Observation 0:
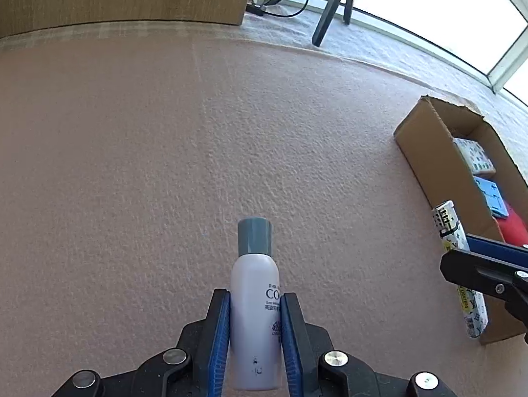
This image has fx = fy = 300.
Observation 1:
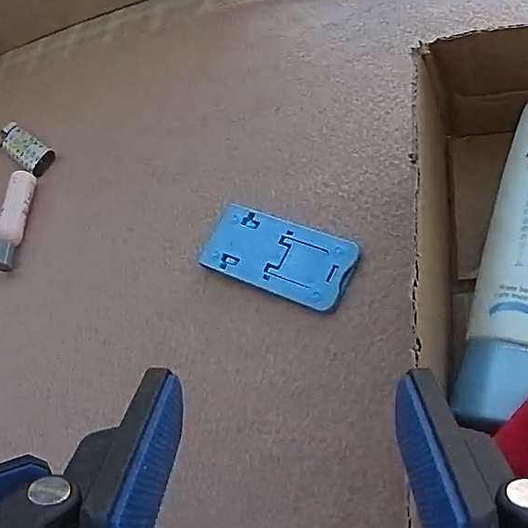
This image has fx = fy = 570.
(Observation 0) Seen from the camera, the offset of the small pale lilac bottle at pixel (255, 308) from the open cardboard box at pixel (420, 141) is 17.0 cm left, 11.4 cm down and 16.3 cm back.
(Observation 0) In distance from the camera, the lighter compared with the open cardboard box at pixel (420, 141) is closer.
